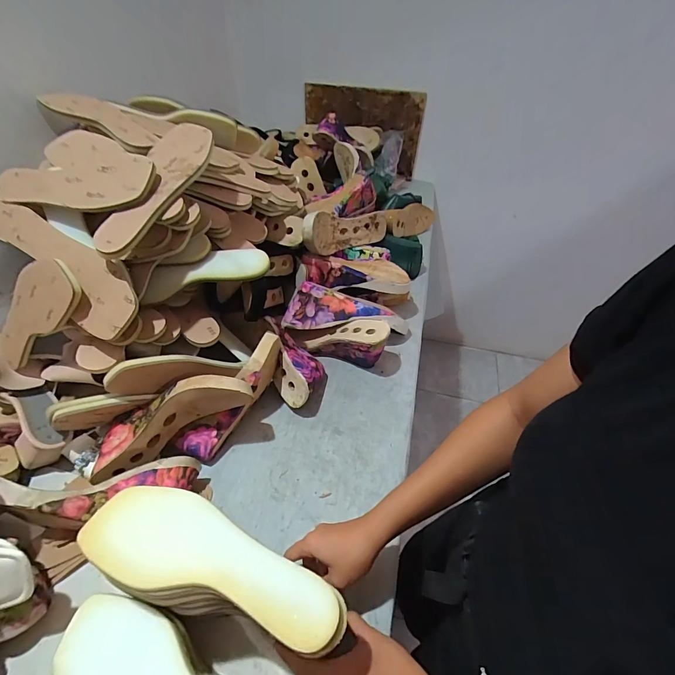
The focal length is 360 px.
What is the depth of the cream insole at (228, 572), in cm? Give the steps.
Opposite edges: (79, 530), (346, 624)
Actual span ≈ 25.1 cm
Span in pixels = sqrt((346 - 79)^2 + (624 - 530)^2) = 283 px
Distance = focal length * actual span / span in pixels = 360 * 25.1 / 283 = 31.9 cm
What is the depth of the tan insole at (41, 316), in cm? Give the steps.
Opposite edges: (78, 284), (4, 359)
Actual span ≈ 14.5 cm
Span in pixels = sqrt((78 - 4)^2 + (359 - 284)^2) = 105 px
Distance = focal length * actual span / span in pixels = 360 * 14.5 / 105 = 49.7 cm
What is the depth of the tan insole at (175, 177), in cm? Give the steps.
Opposite edges: (206, 128), (96, 250)
Actual span ≈ 22.3 cm
Span in pixels = sqrt((206 - 96)^2 + (250 - 128)^2) = 164 px
Distance = focal length * actual span / span in pixels = 360 * 22.3 / 164 = 49.0 cm
